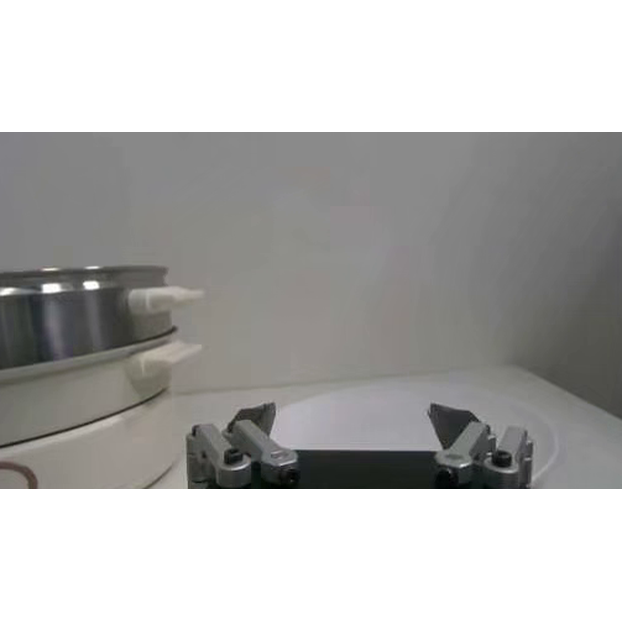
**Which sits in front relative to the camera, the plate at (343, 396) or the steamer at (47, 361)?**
the steamer

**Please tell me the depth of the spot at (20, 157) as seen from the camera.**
0.733 metres

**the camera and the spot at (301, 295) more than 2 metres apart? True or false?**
false

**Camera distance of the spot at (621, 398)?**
0.728 metres

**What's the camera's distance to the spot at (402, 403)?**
0.551 metres

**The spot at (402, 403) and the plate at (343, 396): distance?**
0.084 metres

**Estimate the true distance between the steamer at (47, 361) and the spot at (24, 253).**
0.543 metres

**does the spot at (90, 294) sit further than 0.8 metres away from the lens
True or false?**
false

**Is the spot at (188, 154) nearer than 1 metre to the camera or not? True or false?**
true

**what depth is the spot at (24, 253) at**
0.755 metres

